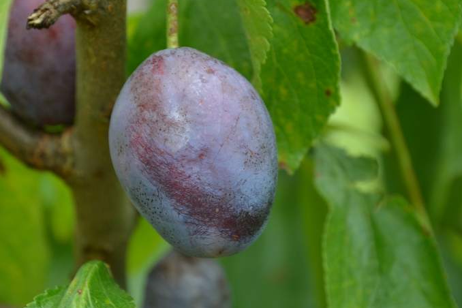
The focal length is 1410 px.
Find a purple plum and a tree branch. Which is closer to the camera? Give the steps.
Purple plum: at (195, 151), depth: about 27.3 cm
Tree branch: at (95, 66), depth: about 30.3 cm
Compare the depths: 27.3 < 30.3
Closer to the camera: purple plum
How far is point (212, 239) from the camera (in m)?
0.28
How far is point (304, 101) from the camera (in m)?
0.31
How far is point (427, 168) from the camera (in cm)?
46.1
